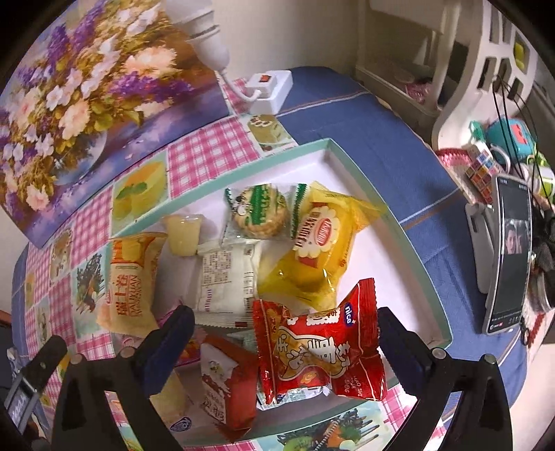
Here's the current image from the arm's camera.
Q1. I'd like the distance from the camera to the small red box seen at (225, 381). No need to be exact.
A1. 0.11 m

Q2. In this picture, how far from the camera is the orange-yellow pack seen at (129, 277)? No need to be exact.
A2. 0.14 m

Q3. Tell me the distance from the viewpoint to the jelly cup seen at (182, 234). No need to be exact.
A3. 0.18 m

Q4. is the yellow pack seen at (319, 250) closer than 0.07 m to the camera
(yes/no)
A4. No

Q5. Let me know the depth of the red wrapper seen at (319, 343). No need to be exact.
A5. 0.10 m

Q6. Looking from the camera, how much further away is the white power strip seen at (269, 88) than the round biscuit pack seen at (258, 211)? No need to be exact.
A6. 0.05 m

